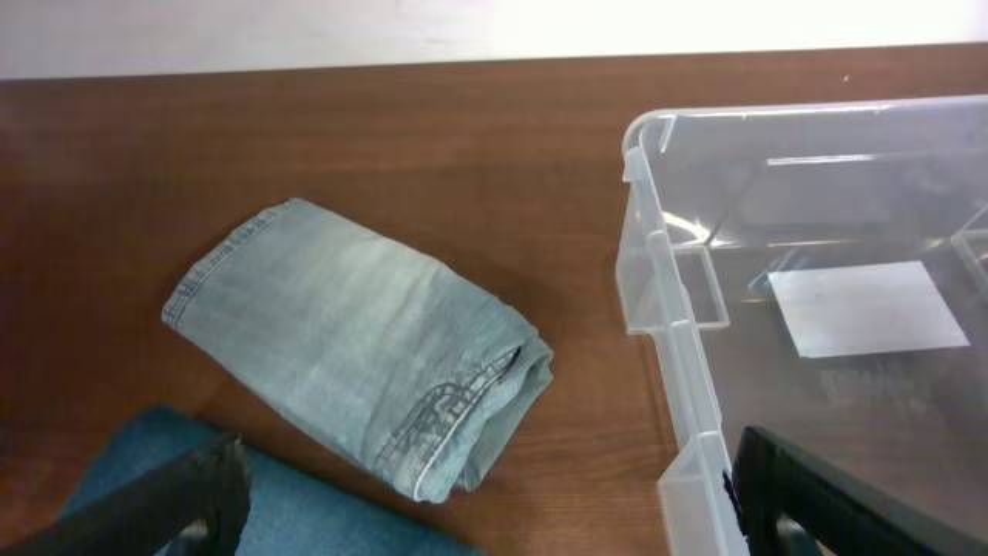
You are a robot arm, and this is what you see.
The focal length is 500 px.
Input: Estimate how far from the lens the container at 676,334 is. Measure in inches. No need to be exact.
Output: It's 9 inches away.
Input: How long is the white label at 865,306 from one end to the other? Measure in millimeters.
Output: About 125 millimeters, I think.
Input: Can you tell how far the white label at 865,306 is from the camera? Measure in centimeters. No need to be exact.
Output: Roughly 38 centimeters.
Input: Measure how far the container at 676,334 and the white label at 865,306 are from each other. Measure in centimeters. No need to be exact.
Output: Roughly 25 centimeters.
